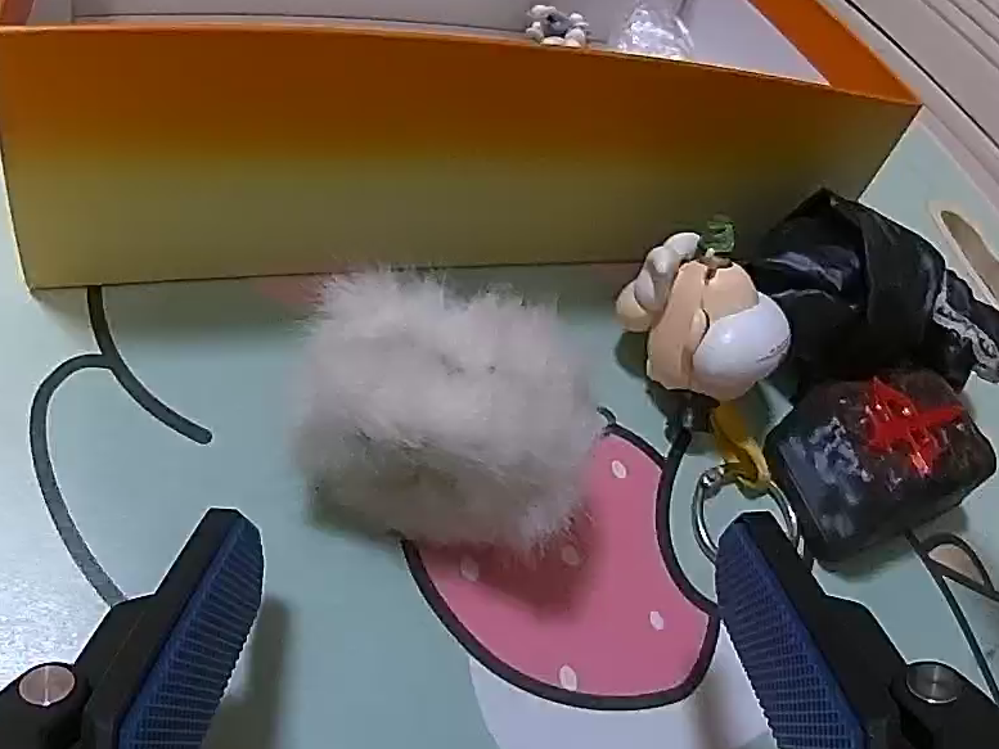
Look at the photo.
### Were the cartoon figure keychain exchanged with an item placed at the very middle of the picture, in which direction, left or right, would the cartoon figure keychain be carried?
left

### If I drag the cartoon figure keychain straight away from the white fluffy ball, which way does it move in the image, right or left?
right

